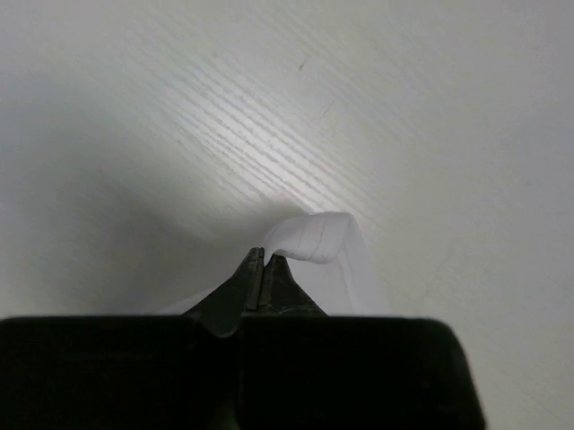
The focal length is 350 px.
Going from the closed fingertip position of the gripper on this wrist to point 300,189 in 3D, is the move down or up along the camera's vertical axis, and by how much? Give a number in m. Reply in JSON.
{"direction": "up", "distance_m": 0.032}

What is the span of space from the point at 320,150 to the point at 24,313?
0.166 meters

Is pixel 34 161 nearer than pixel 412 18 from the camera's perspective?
Yes

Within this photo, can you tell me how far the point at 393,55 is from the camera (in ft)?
0.620

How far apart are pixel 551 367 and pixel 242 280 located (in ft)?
0.862

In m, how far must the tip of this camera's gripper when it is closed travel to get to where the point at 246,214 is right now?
0.040

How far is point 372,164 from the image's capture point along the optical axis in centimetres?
19.5

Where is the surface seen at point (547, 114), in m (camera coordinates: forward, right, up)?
(0.217, 0.167, 0.065)

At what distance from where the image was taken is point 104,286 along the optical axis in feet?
0.564

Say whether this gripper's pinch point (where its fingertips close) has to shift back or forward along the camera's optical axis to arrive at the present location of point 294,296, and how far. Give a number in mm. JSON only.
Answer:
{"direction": "back", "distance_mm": 57}

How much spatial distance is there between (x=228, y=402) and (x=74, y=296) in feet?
0.463

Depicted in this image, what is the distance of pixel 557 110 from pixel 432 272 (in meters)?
0.129

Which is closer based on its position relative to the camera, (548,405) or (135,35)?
(135,35)

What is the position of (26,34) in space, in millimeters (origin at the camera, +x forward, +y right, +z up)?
(151, -110, 80)

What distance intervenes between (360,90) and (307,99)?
31 millimetres

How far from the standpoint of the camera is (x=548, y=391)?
0.250 m

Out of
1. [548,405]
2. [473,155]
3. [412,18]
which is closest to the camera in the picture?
[412,18]

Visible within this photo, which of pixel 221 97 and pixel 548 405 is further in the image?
pixel 548 405

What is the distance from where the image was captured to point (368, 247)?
201 millimetres

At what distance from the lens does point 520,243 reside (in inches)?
8.90

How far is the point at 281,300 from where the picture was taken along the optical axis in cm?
9.0

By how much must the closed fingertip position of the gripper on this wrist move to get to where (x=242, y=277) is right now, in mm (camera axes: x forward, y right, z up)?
(-41, -6, -1)

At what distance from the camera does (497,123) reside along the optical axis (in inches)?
8.25

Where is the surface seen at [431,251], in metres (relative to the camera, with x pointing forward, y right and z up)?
(0.212, 0.091, -0.020)

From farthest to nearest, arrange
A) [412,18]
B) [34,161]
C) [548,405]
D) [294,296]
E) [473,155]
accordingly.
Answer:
1. [548,405]
2. [473,155]
3. [412,18]
4. [34,161]
5. [294,296]

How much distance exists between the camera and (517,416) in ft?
0.807

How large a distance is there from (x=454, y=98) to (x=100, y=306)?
0.727ft
